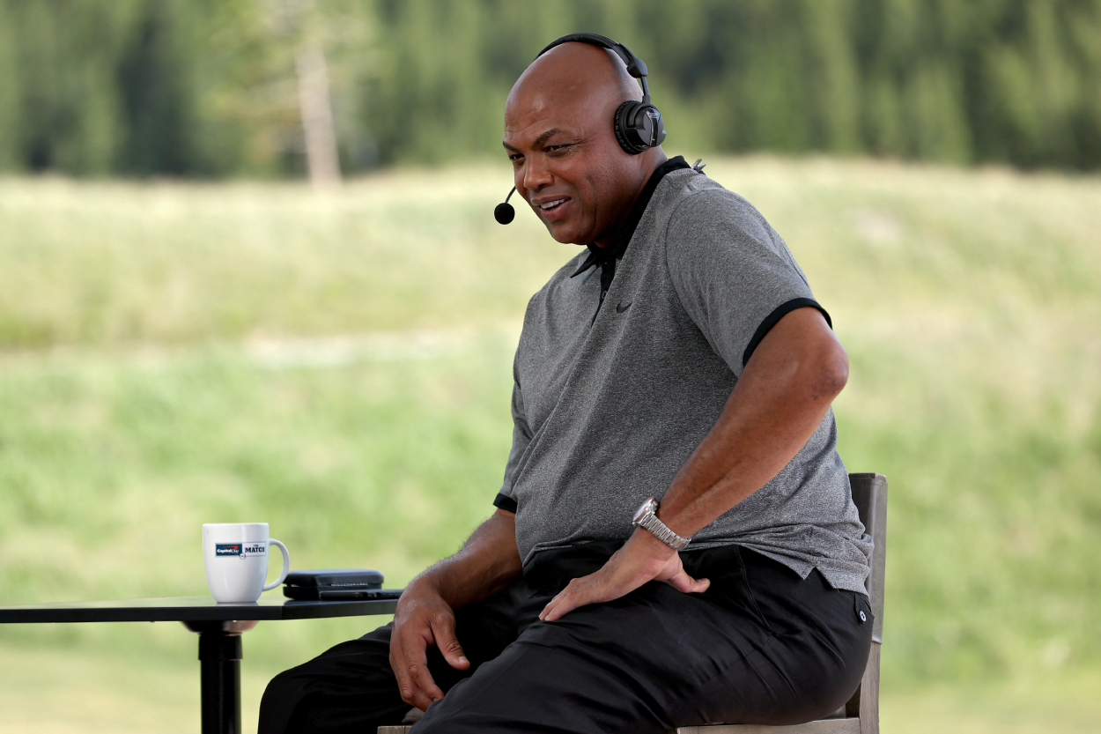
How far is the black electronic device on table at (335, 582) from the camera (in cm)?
600.9
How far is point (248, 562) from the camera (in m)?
5.968
